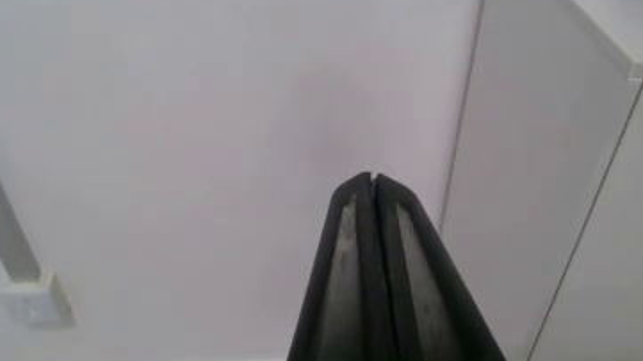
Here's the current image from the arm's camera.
Along the viewing direction, how far away is point column 211, row 43 (m)?
About 0.650m from the camera.
How much distance separates the camera from point column 255, row 29 (m)?
It's roughly 0.645m from the lens.
camera to point column 553, row 237 distance pls
Measure in m.
I'd say 0.469m.
Point column 262, row 105 nearer to the lens than point column 296, row 260? Reply YES or NO.
YES
Distance of point column 244, row 45 from the lens (m)?
Its depth is about 0.654m.
